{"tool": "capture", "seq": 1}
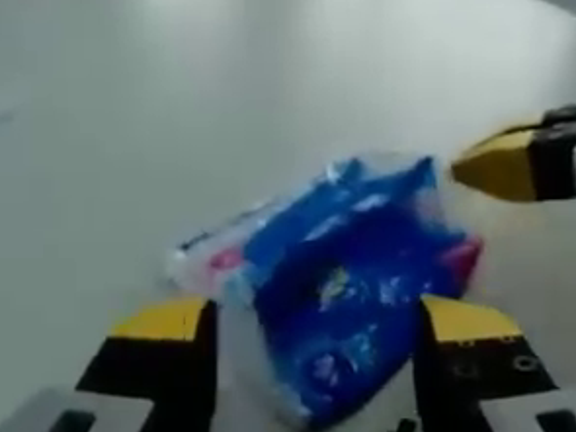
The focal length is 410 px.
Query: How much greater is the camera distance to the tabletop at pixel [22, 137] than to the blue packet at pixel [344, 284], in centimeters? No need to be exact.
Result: ~7 cm.
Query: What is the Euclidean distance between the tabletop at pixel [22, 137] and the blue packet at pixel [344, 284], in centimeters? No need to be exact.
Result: ~23 cm.
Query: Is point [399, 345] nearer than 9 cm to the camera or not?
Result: No.
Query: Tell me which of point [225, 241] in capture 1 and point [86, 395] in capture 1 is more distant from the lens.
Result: Point [225, 241] in capture 1.
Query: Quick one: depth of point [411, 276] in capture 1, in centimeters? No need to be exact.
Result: ~18 cm.
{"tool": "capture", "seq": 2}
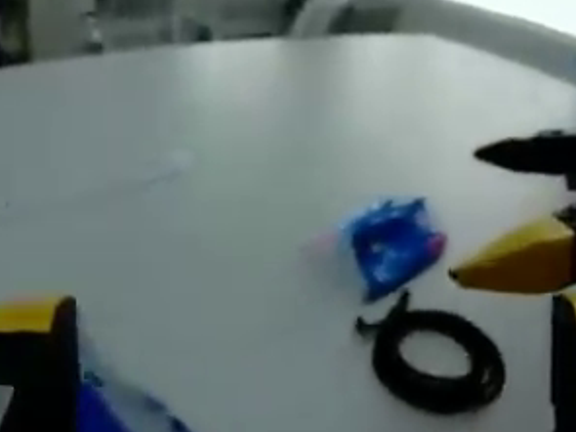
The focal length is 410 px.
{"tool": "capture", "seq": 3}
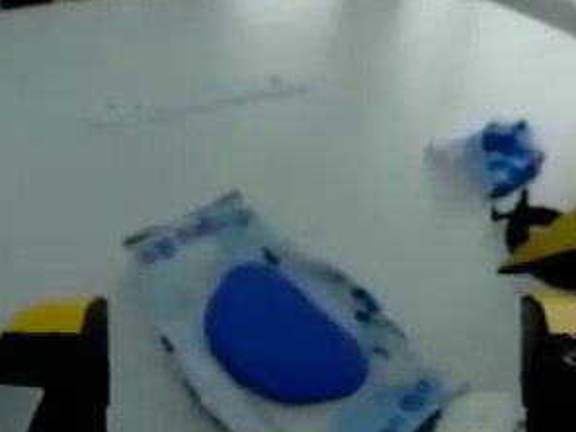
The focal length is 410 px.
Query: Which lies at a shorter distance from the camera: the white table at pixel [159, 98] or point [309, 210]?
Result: Point [309, 210].
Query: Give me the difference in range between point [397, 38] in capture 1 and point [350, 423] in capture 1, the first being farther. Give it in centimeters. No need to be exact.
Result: ~34 cm.
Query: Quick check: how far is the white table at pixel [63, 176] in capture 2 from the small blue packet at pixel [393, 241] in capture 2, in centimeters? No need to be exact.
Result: ~40 cm.
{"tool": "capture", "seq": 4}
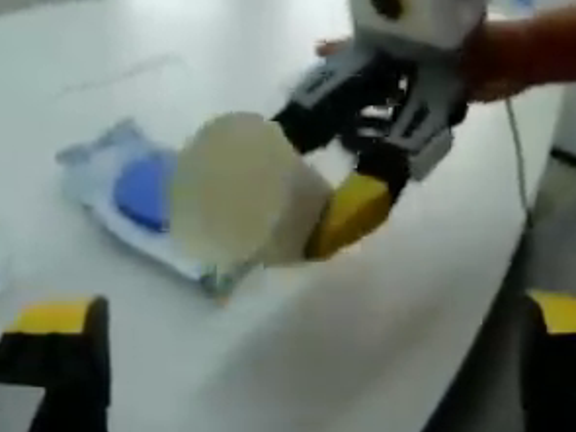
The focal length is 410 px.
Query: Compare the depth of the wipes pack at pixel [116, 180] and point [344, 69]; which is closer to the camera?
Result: Point [344, 69].
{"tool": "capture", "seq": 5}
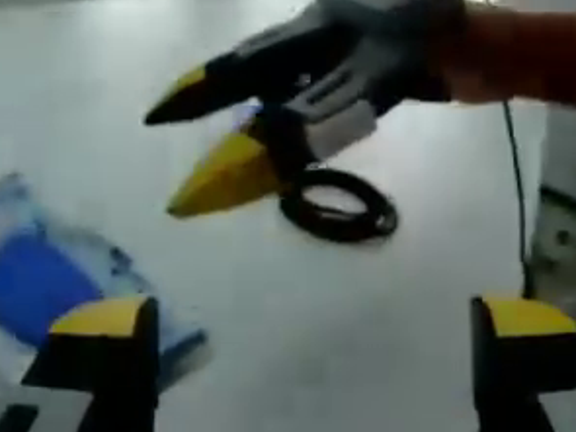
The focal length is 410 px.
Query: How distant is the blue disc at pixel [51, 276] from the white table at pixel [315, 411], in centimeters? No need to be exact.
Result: ~19 cm.
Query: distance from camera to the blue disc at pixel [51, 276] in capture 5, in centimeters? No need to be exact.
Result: ~25 cm.
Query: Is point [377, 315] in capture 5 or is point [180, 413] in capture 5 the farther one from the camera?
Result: Point [377, 315] in capture 5.
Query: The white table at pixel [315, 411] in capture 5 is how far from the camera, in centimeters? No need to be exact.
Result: ~22 cm.
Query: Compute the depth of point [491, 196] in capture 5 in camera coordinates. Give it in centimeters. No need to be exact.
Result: ~46 cm.
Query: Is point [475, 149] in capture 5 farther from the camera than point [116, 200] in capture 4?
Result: Yes.
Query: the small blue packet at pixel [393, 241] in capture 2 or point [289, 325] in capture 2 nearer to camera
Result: Point [289, 325] in capture 2.
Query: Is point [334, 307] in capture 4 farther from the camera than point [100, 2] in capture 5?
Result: No.
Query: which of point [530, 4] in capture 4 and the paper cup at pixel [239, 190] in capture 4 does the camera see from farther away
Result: Point [530, 4] in capture 4.
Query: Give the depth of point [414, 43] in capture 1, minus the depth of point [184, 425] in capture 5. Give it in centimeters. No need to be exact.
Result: 28 cm.
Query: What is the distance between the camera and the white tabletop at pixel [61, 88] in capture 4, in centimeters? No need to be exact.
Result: ~52 cm.
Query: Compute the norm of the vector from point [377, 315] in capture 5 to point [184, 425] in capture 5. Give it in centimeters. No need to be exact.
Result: ~16 cm.
